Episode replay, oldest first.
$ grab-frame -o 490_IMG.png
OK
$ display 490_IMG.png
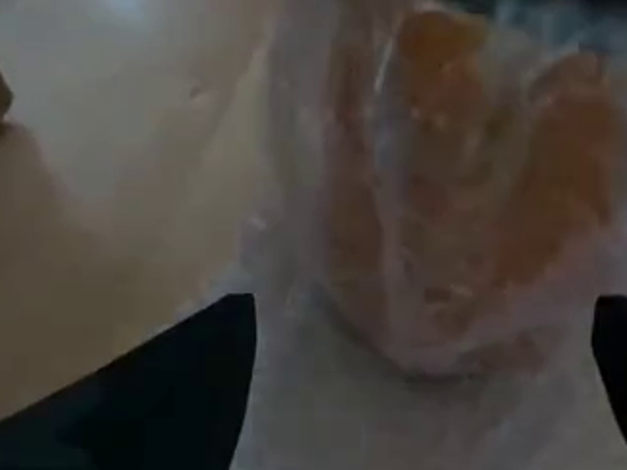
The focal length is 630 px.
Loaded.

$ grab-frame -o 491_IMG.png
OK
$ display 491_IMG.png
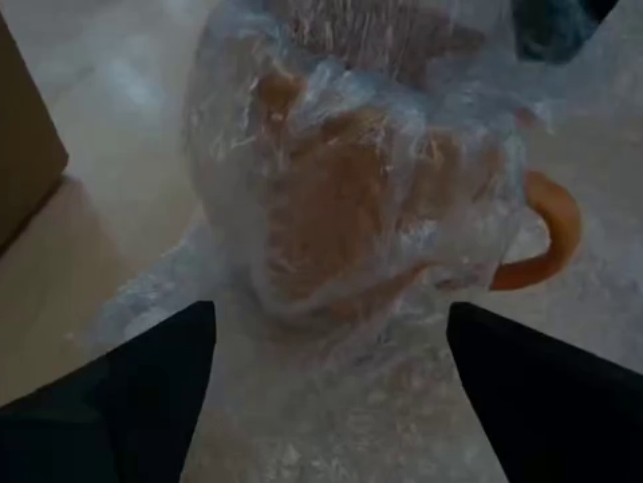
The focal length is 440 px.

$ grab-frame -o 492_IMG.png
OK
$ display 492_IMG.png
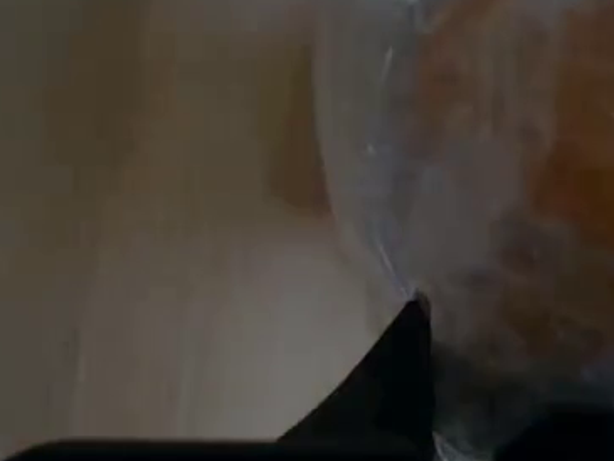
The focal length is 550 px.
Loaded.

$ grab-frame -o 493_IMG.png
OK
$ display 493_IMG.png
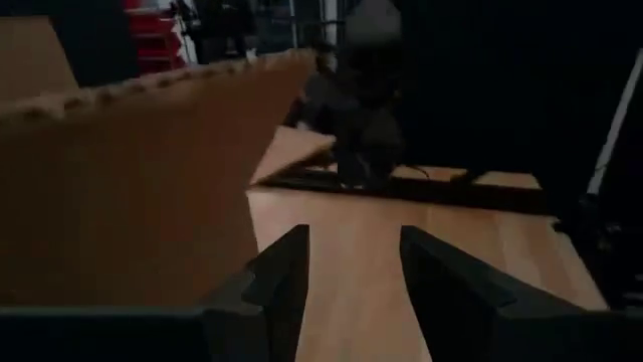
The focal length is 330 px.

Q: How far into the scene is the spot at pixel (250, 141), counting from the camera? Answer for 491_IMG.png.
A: The spot at pixel (250, 141) is at a depth of 12.7 centimeters.
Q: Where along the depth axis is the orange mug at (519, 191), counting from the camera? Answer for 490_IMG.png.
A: Measured from the camera, the orange mug at (519, 191) is 11.8 centimeters away.
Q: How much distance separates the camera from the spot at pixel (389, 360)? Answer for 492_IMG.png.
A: The spot at pixel (389, 360) has a depth from the camera of 7.7 centimeters.
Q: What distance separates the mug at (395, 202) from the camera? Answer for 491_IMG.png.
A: In camera coordinates, the mug at (395, 202) has a depth of 11.8 centimeters.
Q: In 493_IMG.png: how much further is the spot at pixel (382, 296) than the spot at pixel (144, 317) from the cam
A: The spot at pixel (382, 296) sits deeper in the scene than the spot at pixel (144, 317), by 46.4 centimeters.
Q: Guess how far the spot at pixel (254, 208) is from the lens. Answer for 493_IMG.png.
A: The photo places the spot at pixel (254, 208) at a depth of 73.9 centimeters.
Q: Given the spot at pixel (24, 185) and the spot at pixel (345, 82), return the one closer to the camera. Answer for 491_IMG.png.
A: Of the spot at pixel (345, 82) and the spot at pixel (24, 185), the one nearer the lens is the spot at pixel (345, 82).
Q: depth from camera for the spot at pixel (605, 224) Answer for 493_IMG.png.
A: The camera sees the spot at pixel (605, 224) at a depth of 59.3 centimeters.
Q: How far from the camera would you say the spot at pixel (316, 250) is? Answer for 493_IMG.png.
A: The distance from the camera to the spot at pixel (316, 250) is 60.2 centimeters.
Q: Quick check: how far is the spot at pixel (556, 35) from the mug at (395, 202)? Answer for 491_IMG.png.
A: distance from the spot at pixel (556, 35) to the mug at (395, 202) is roughly 5.8 centimeters
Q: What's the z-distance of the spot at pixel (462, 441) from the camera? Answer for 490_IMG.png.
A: The spot at pixel (462, 441) appears at a camera distance of 16.6 centimeters.
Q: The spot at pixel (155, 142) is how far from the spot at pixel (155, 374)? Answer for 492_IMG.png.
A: The vector from the spot at pixel (155, 374) to the spot at pixel (155, 142) has a length of 7.0 centimeters.
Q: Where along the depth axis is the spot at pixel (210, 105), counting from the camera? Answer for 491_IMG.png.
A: Looking through the camera, the spot at pixel (210, 105) is about 13.1 centimeters away.
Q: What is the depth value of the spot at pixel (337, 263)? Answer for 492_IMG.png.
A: In camera coordinates, the spot at pixel (337, 263) has a depth of 16.6 centimeters.
